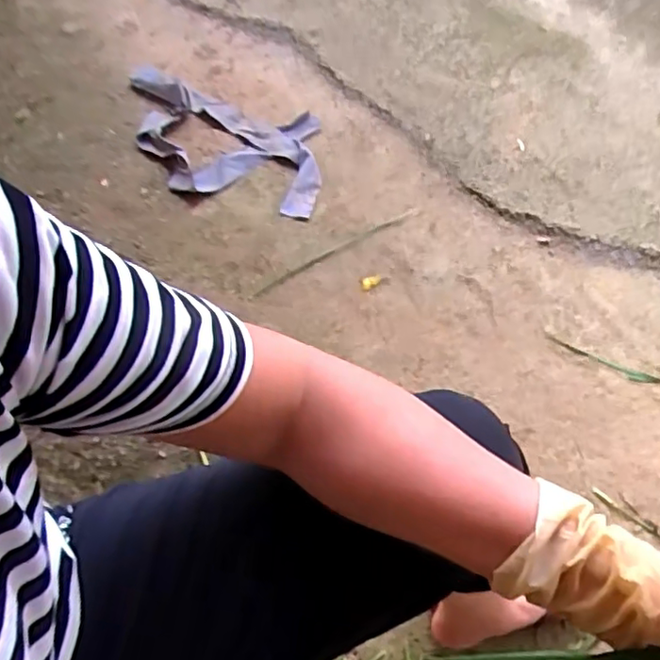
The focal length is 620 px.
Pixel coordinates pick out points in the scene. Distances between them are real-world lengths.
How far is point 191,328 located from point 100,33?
114.5 centimetres

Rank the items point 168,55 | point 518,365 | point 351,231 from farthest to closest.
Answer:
point 168,55 > point 351,231 > point 518,365

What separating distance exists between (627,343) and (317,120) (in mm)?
628

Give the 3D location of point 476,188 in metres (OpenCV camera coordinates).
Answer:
(0.251, -0.242, 1.065)

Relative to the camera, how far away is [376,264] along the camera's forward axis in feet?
3.23

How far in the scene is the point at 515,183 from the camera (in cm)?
108.8

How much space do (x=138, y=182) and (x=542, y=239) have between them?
26.49 inches

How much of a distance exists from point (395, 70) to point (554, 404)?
0.69 meters

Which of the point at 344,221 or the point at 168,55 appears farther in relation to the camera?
the point at 168,55

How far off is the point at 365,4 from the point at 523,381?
36.87 inches

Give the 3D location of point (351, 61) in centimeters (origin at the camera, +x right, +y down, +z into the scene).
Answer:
(4.0, -50.1, 116.4)

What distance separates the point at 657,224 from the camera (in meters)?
1.02

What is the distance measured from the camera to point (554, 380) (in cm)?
88.0

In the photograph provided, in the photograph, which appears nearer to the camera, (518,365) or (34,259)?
(34,259)

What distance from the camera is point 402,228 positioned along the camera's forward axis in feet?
3.28

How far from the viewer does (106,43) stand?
3.903ft

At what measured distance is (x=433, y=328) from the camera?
0.88 m

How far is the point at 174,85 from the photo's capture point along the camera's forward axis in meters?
1.09

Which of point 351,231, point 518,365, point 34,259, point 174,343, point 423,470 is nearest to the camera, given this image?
point 34,259

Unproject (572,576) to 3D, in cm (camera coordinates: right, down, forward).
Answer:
(12.6, 12.8, 32.3)

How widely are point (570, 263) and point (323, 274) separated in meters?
0.41

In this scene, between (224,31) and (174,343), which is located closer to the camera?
(174,343)

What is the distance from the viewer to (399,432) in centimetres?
35.5
